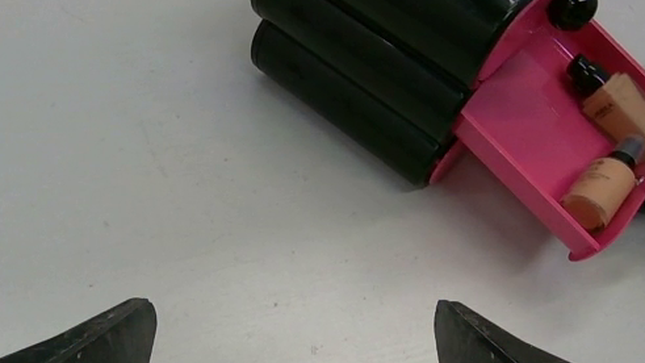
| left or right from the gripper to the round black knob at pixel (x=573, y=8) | right |
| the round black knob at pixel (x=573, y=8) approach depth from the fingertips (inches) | 10.9 |
